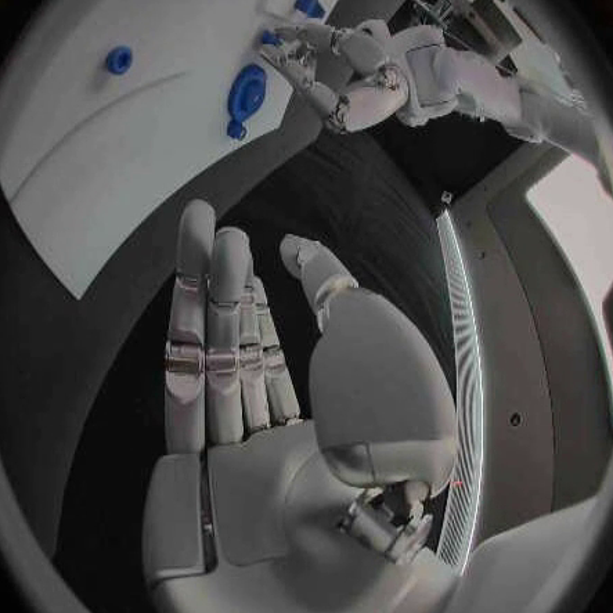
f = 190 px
| lens-to-point (364, 161) distance | 1.78 metres |
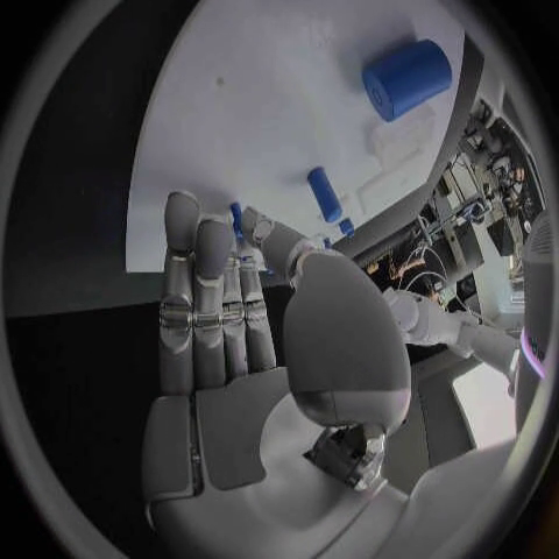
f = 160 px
| lens-to-point (236, 141) distance | 0.09 metres |
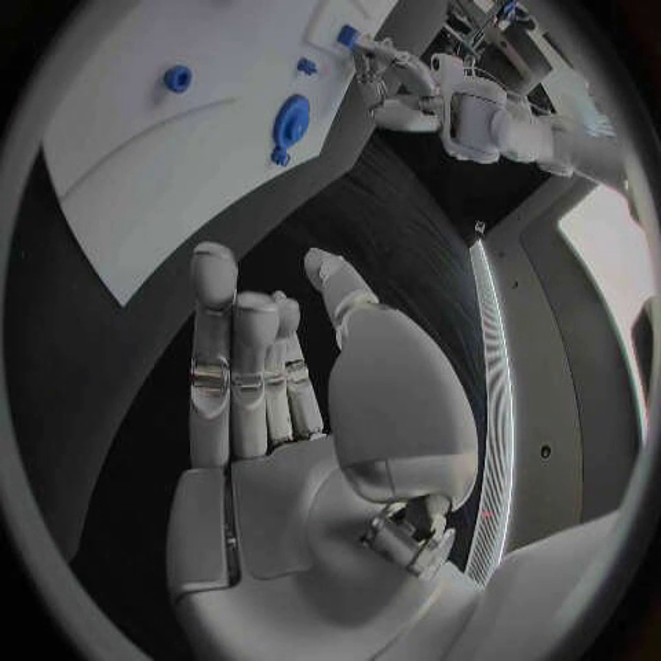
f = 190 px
| lens-to-point (357, 212) distance | 1.23 metres |
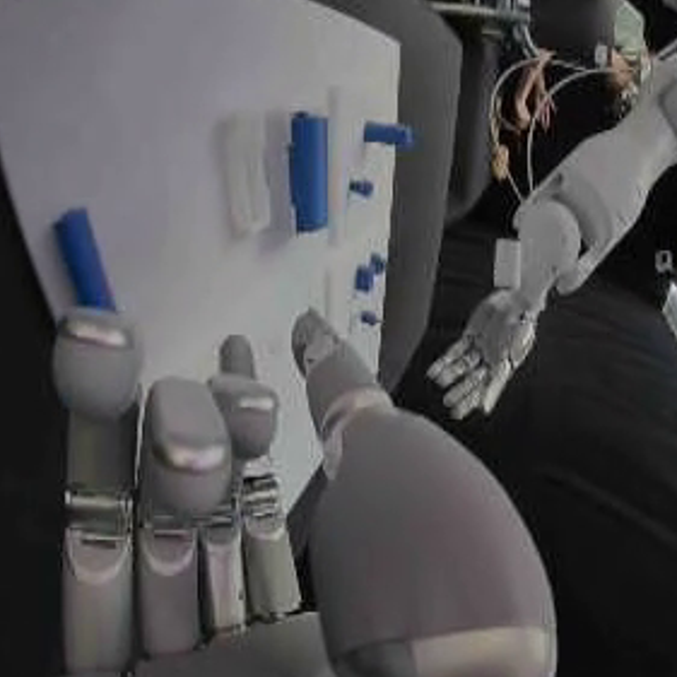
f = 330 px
| lens-to-point (239, 133) distance | 0.17 metres |
